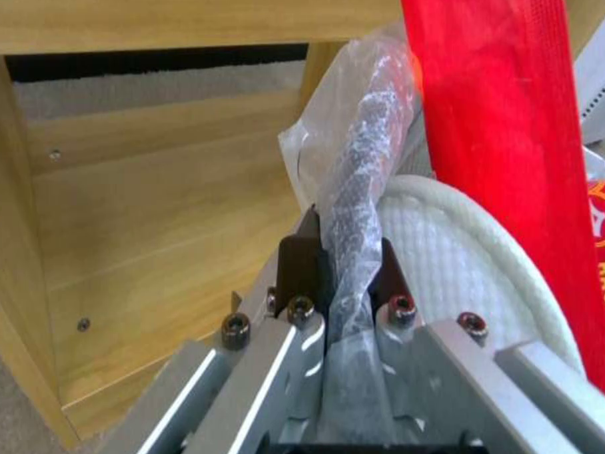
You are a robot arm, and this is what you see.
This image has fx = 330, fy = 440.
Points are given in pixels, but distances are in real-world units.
distance from point [19, 87] to point [420, 197] is roughly 0.850 metres
The image puts point [420, 197] at a depth of 0.184 metres.
Between point [19, 87] and point [481, 414], the nearer to the camera turns out to be point [481, 414].
The distance between the camera and point [334, 20] comes out to 0.291 metres.
Of point [496, 215] and point [118, 286], the one farther from the camera is point [118, 286].
A straight line from point [496, 215] to point [118, 286] would be 0.417 metres long.
Seen from the camera, point [286, 113] lies at a depth of 0.709 metres.
Point [334, 20] and point [481, 414] are 0.279 metres apart.
